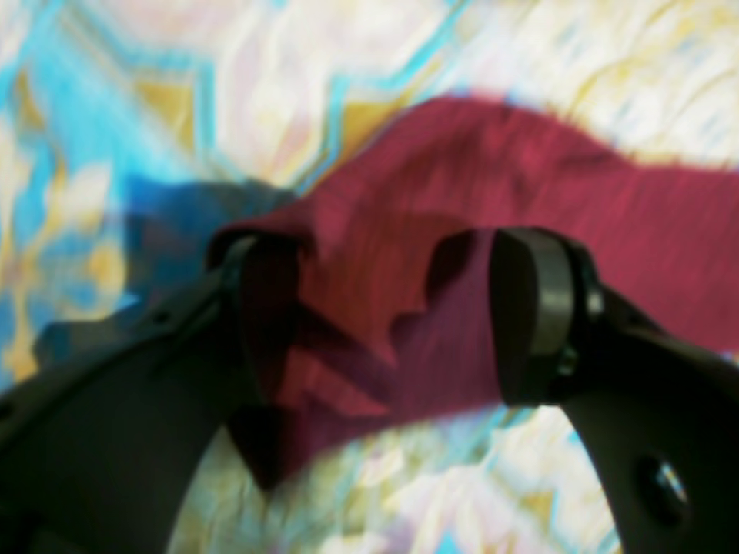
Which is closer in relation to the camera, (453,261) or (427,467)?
(453,261)

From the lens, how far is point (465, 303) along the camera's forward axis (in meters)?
0.118

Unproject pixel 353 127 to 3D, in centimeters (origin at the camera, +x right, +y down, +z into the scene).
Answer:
(-0.4, -4.1, 11.6)

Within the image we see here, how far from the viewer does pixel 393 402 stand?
0.132 metres

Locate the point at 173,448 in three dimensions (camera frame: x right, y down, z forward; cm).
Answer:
(-3.6, 3.2, 8.1)

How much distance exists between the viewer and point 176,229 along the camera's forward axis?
11.6 cm

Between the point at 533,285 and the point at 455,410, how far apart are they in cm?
7.5

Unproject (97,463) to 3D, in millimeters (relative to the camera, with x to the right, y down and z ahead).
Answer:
(-40, 27, 64)

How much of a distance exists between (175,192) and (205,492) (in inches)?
3.57

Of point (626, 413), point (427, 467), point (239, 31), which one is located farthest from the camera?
point (427, 467)

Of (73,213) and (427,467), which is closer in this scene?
(73,213)

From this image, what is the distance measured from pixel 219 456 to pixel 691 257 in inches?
6.41

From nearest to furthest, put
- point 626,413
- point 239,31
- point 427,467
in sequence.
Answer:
point 626,413 → point 239,31 → point 427,467

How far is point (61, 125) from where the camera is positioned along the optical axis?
0.353 ft

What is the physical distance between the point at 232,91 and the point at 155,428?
0.081 metres

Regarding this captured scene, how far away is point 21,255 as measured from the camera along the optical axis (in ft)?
0.369

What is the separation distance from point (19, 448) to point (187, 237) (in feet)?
0.234

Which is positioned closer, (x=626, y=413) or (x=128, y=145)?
(x=626, y=413)

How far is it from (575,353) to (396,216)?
55mm

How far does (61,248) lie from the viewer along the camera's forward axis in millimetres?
113

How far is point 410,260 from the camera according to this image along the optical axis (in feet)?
0.373

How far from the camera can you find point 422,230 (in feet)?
0.369

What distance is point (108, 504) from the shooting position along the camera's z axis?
0.067m
